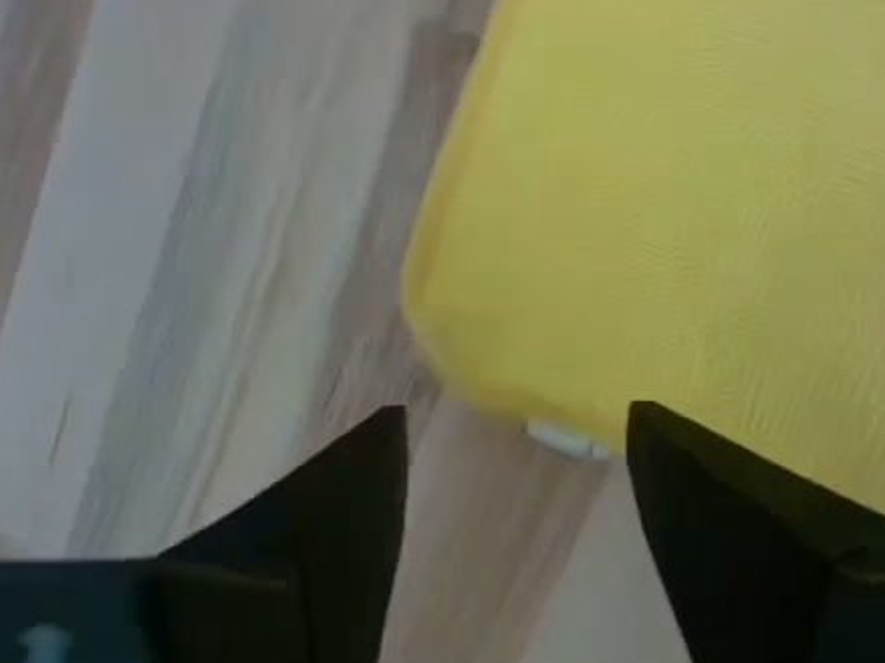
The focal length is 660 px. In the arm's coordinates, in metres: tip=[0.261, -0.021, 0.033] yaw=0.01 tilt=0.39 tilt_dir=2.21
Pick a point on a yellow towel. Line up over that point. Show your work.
Yellow towel: at (754, 228)
Going straight down, the gripper lands at: (543, 394)
Gap right in the picture ≈ 0.044 m
Gap up in the picture ≈ 0.037 m
Picture right, in the arm's axes = (cos(yaw), sin(yaw)) = (cos(0.01), sin(0.01)) = (1.000, 0.010)
Picture up, in the arm's axes = (-sin(yaw), cos(yaw)) = (-0.010, 1.000)
Move = gap right * picture right + gap up * picture up = 0.044 * (1.000, 0.010) + 0.037 * (-0.010, 1.000) = (0.044, 0.037) m
Target = tip + move = (0.261, -0.021) + (0.044, 0.037) = (0.305, 0.016) m
Distance to move = sqrt(0.044^2 + 0.037^2) = 0.057 m
Lined up before the move (within 0.02 m)? 0.057 >= 0.02, so no
